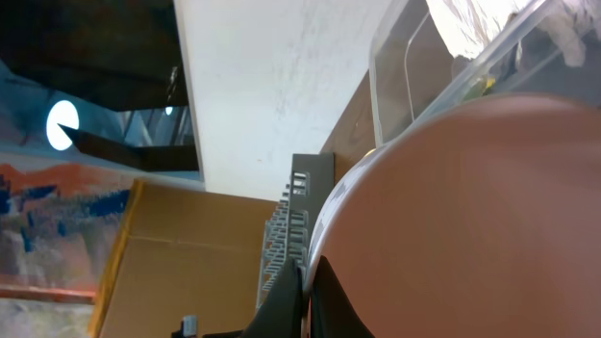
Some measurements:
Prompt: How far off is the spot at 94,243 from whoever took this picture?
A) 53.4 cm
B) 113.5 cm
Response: B)

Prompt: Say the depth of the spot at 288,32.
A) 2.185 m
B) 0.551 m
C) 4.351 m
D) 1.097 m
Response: B)

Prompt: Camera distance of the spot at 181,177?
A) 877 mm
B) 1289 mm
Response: B)

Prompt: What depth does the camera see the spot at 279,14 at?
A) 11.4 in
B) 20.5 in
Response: B)

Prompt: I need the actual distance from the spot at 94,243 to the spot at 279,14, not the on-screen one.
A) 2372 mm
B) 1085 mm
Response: B)

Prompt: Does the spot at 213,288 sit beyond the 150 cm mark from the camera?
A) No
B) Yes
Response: A)

